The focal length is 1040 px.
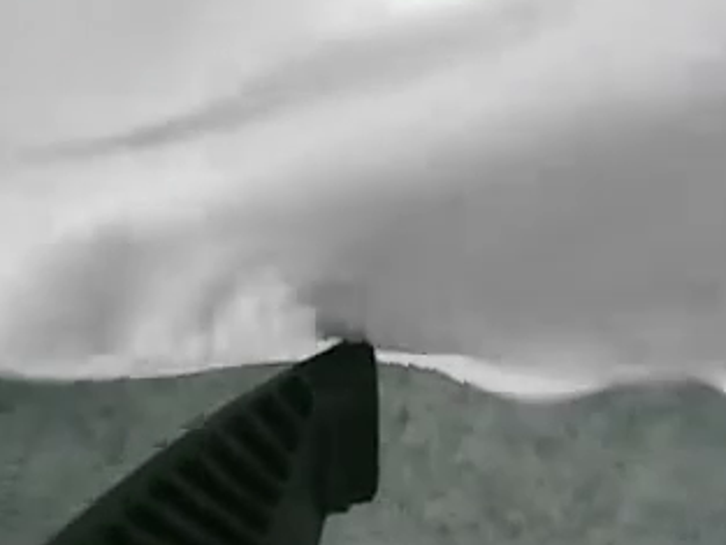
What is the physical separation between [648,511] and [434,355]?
0.048 meters

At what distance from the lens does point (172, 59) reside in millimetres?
129

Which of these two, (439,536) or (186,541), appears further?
(439,536)

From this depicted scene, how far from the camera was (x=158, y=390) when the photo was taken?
0.162m

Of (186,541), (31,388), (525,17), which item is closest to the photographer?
(186,541)

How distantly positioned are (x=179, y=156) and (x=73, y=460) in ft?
0.200

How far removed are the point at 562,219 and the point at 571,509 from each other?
0.191ft

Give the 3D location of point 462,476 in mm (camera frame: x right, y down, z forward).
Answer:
(16, 33, 170)

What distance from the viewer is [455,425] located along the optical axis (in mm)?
163

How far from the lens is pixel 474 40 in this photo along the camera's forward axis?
0.124 metres

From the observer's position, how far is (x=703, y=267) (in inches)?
5.61

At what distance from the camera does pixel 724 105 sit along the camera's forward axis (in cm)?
12.8

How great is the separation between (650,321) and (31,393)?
0.305ft

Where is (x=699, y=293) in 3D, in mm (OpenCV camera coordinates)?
(47, 3, 145)

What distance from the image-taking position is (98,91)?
13.2cm

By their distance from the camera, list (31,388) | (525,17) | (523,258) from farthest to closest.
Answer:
(31,388) > (523,258) > (525,17)

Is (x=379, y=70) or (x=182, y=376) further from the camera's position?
(x=182, y=376)

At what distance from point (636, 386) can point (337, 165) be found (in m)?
0.059

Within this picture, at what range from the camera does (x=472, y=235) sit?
0.464ft

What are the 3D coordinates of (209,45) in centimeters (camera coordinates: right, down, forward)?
(-1.9, -2.8, 12.8)

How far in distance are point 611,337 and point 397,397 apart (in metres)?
0.034

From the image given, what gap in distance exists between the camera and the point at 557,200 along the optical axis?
137 mm
